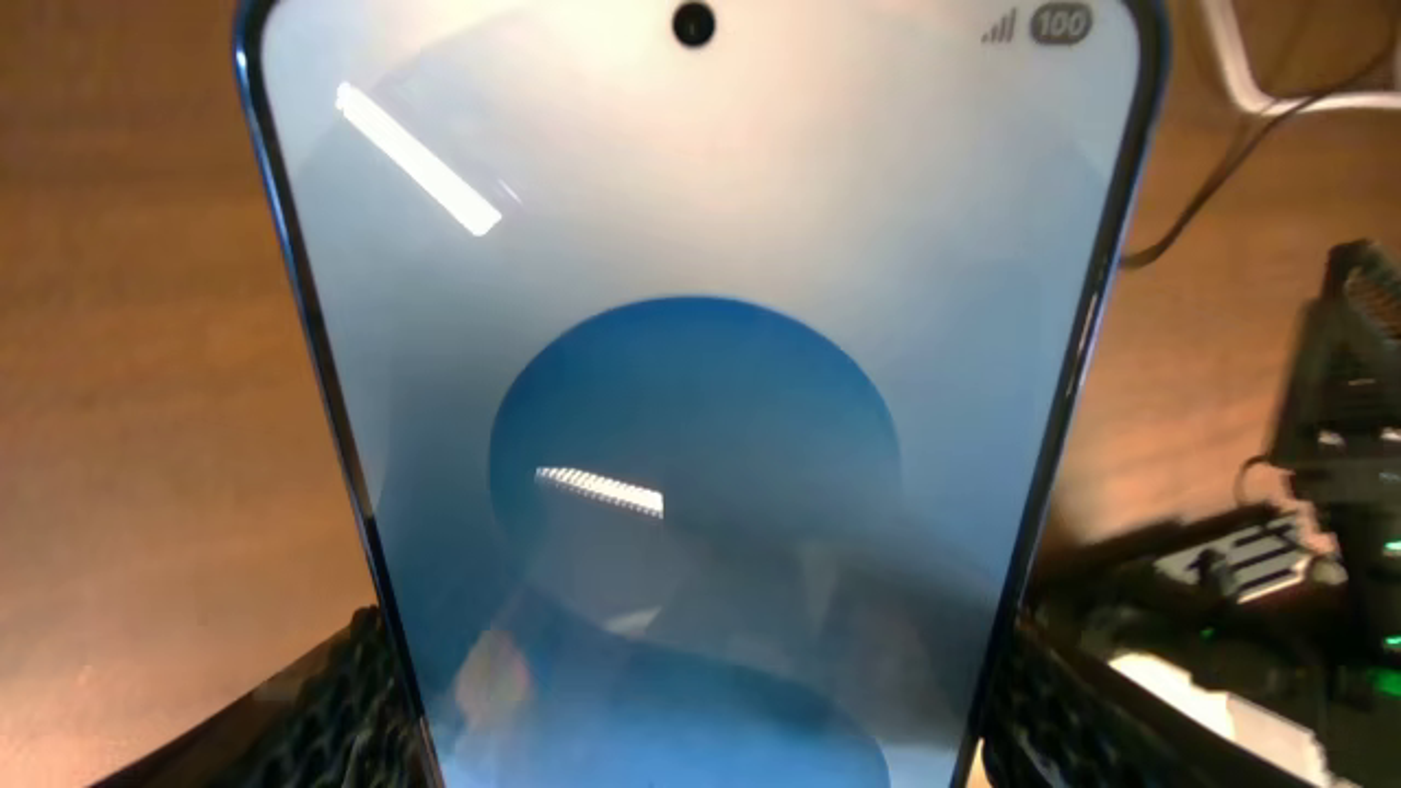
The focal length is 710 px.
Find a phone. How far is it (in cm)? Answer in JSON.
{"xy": [703, 237], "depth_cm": 6.5}
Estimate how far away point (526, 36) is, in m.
0.06
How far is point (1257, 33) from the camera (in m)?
0.56
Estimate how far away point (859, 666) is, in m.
0.09
